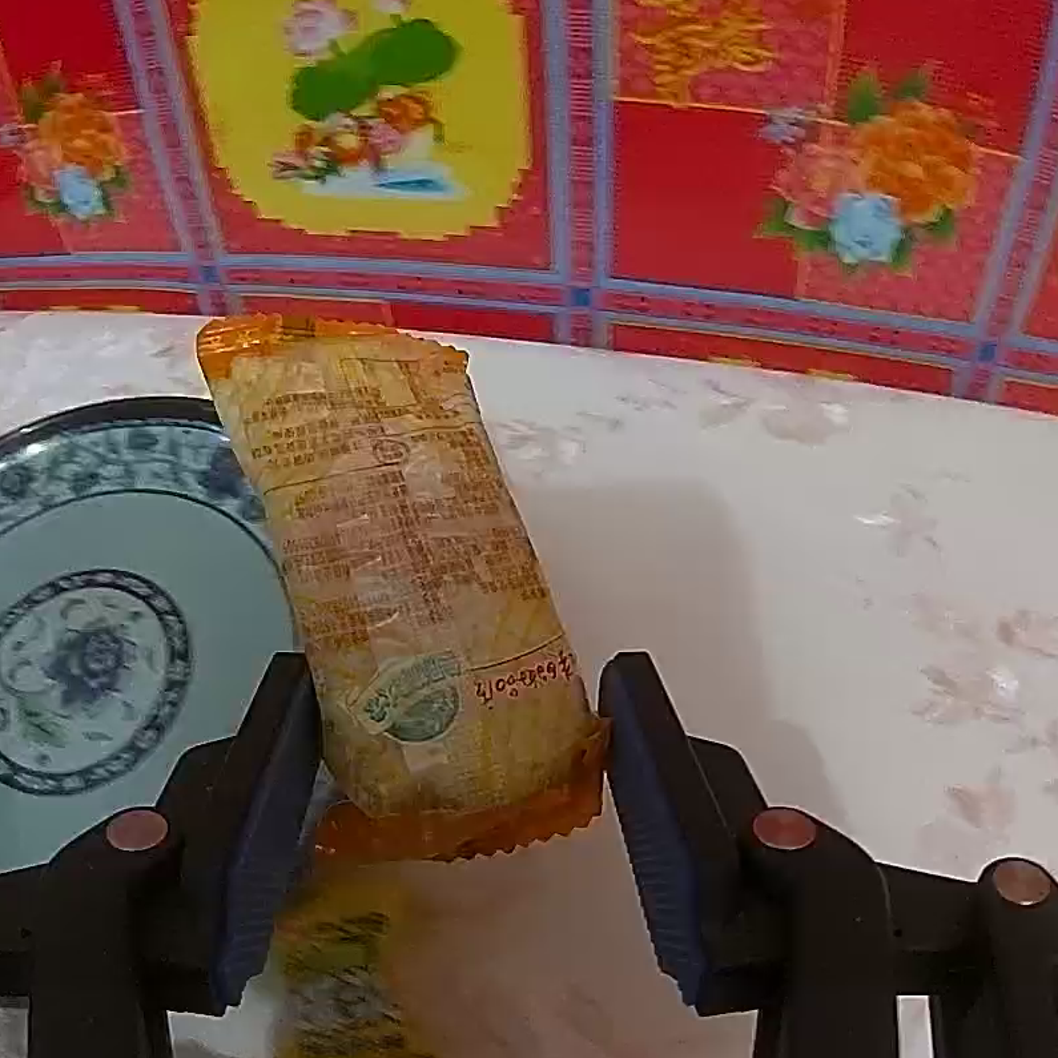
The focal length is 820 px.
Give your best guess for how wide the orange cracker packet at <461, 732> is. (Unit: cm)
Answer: 3.8 centimeters
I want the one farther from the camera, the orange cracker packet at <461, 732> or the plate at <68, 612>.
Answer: the plate
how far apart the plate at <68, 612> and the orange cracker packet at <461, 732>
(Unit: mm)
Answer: 144 millimeters
